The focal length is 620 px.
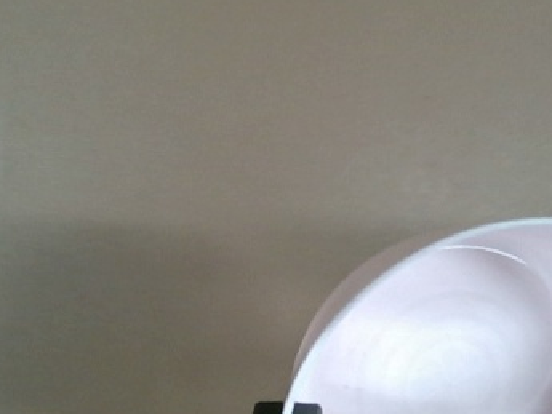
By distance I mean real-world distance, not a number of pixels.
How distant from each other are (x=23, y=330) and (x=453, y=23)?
29.1 centimetres

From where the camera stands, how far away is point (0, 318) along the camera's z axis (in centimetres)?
31.8

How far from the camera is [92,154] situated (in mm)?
327

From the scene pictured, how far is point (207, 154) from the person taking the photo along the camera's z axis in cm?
33.7

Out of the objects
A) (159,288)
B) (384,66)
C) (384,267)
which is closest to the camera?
(384,267)

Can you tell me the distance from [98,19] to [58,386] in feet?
0.62

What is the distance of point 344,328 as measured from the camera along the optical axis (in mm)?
196

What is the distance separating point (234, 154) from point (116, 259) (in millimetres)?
83

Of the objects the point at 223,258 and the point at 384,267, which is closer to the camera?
the point at 384,267

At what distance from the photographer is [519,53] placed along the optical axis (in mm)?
370

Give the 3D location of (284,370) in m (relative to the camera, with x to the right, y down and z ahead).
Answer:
(0.005, 0.091, 0.342)

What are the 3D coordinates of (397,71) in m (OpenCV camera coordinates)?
(0.070, -0.078, 0.356)

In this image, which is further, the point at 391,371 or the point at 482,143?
the point at 482,143

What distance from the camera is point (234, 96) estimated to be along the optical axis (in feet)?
1.11

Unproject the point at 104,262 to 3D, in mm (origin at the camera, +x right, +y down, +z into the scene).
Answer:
(-88, 29, 327)

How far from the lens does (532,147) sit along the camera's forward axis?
370mm

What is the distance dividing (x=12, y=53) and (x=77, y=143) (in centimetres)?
5.3

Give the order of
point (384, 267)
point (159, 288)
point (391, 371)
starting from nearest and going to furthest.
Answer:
point (384, 267) → point (391, 371) → point (159, 288)

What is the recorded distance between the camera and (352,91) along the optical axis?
0.35 m

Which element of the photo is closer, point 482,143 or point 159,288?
point 159,288

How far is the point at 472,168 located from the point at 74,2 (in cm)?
23.7

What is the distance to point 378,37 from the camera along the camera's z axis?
0.35 meters

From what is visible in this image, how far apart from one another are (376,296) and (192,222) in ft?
0.52
